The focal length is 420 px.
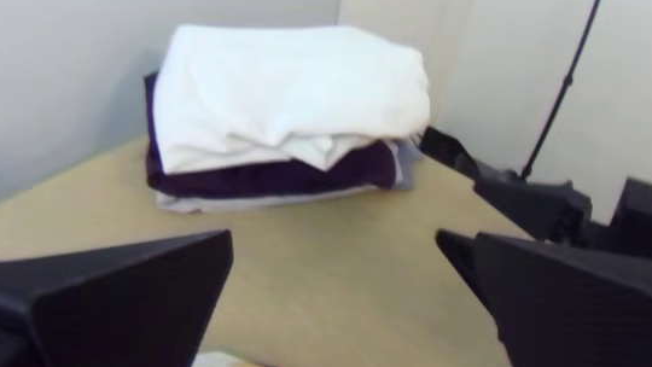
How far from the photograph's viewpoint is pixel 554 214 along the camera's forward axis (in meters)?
0.299

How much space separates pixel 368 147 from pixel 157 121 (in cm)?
24.3

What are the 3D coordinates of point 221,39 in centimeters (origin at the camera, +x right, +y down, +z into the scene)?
(-13.2, -17.7, 48.6)

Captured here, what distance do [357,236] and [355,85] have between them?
0.566 ft

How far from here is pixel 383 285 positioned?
42.9 centimetres

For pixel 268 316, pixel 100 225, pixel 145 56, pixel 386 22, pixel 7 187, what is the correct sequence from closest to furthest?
pixel 268 316 → pixel 100 225 → pixel 7 187 → pixel 145 56 → pixel 386 22

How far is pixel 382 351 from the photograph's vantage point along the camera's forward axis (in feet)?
1.200

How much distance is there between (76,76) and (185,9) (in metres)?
0.220

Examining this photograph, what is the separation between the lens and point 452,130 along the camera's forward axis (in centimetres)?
196.3

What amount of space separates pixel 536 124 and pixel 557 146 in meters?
0.138

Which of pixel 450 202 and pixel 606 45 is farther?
pixel 606 45

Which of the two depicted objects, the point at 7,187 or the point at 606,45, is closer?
the point at 7,187

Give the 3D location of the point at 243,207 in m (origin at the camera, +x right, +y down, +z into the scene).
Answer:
(-0.097, 0.028, 0.481)

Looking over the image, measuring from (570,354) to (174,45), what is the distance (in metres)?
0.513

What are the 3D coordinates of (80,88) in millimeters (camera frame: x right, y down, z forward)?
(-387, -137, 559)

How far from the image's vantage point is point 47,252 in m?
0.381

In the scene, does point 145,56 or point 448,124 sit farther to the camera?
point 448,124

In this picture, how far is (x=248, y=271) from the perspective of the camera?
0.420 meters

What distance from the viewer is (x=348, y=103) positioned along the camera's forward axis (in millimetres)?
436

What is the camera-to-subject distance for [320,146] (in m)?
0.434

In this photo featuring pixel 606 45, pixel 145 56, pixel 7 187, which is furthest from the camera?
pixel 606 45

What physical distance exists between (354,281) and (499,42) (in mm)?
1554

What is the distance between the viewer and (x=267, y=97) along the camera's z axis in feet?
1.435
